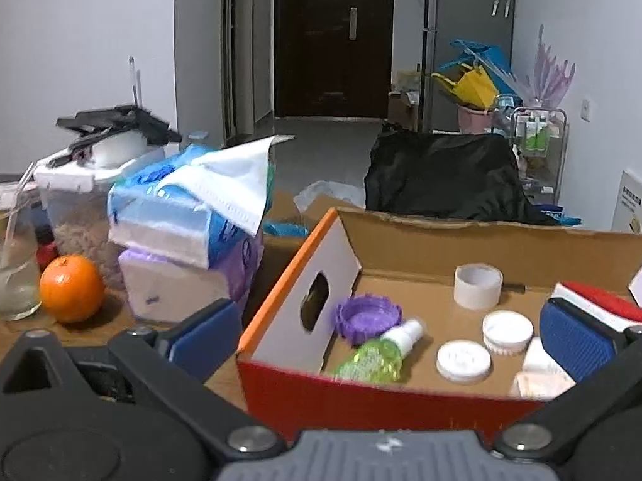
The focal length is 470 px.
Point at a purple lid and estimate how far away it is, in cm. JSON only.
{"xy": [366, 318], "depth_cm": 37.0}
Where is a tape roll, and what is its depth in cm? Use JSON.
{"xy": [477, 284], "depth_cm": 43.9}
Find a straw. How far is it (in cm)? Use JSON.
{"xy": [12, 216], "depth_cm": 33.0}
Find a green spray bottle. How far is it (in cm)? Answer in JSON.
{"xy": [378, 355], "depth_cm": 30.8}
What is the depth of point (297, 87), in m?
4.619
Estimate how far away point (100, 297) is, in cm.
35.5
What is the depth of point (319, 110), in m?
4.708
